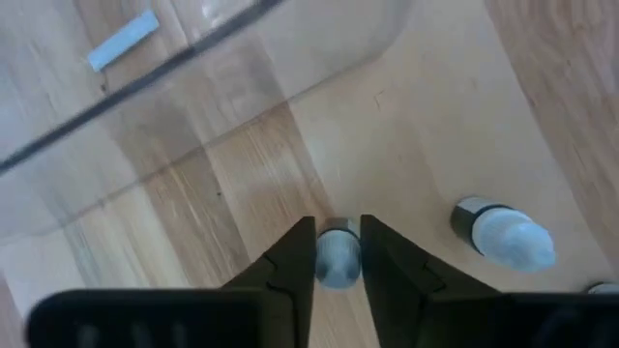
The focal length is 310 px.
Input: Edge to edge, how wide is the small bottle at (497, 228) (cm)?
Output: 2
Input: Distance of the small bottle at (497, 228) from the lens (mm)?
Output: 102
